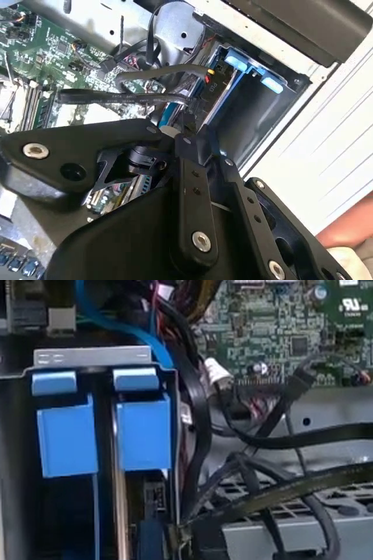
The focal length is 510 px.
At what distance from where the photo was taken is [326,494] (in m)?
0.322

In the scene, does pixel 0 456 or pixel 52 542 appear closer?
pixel 0 456

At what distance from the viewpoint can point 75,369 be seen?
18.7 cm

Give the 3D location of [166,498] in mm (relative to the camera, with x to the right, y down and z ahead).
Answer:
(-8, 31, 206)

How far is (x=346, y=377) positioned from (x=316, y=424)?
0.039 metres

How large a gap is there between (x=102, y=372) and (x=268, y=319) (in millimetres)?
177

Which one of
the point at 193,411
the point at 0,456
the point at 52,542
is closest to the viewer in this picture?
the point at 0,456

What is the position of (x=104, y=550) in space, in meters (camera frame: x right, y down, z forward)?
(-0.038, 0.059, 0.235)

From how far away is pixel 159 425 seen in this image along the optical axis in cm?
19.5

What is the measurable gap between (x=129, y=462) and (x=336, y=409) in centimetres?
21.8

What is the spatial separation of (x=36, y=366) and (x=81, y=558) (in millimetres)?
136

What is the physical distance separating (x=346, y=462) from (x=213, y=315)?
0.475 feet

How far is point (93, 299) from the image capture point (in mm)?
257

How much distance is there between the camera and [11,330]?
193 mm

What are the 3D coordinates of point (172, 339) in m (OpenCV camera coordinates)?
(-0.007, -0.041, 0.257)

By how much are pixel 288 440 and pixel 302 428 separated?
2.1 centimetres

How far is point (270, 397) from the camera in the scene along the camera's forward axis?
1.118 ft

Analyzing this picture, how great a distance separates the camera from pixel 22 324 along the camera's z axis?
0.641ft

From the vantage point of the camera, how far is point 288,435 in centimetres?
35.5

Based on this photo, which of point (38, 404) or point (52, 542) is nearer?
point (38, 404)

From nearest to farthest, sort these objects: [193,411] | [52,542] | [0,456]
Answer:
1. [0,456]
2. [193,411]
3. [52,542]

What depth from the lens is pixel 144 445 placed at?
195 mm
